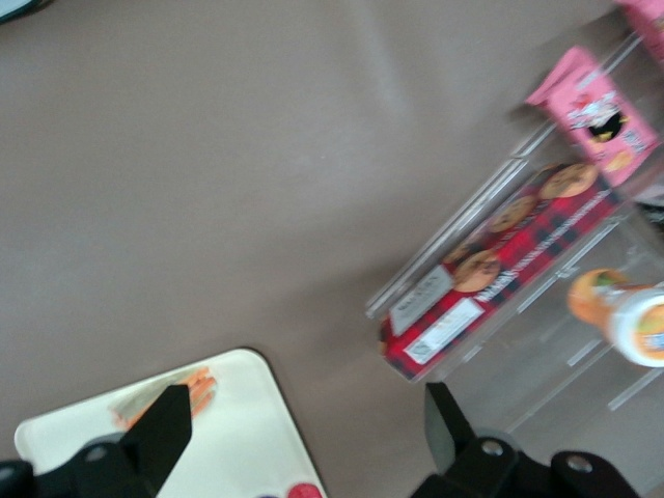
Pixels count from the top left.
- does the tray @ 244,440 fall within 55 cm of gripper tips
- yes
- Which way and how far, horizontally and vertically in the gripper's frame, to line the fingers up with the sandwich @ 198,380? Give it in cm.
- 16.7 cm to the left, 15.6 cm down
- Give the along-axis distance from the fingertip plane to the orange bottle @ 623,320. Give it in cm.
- 12.7 cm
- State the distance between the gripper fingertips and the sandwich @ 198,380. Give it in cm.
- 40.3 cm
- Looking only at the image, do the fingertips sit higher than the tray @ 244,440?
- yes
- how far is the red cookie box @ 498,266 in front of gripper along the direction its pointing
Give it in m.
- 0.186 m
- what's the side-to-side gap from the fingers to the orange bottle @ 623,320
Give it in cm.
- 21.3 cm to the right
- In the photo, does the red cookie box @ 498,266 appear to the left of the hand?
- no
